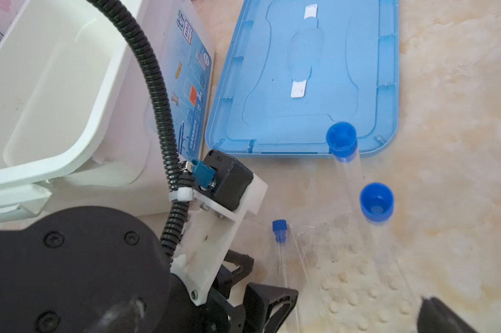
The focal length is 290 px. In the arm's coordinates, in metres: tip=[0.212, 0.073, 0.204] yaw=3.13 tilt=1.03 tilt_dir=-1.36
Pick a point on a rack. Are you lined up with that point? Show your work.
Rack: at (361, 294)
Going straight down, the gripper lands at: (351, 324)
Offset right in the picture ≈ 0.012 m
Offset up in the picture ≈ 0.022 m
Picture right, in the arm's axes = (cos(yaw), sin(yaw)) = (cos(3.13), sin(3.13)) = (-1.000, 0.012)
Picture up, in the arm's axes = (-sin(yaw), cos(yaw)) = (-0.012, -1.000)
Move = offset right · picture right + offset up · picture up = 0.012 · (-1.000, 0.012) + 0.022 · (-0.012, -1.000) = (-0.012, -0.022) m
Goal = tip + move = (0.212, 0.073) + (-0.012, -0.022) = (0.200, 0.051) m
Distance to move = √((-0.012)² + (-0.022)²) = 0.025 m
Lined up (within 0.02 m)? 0.025 ≥ 0.02, so no
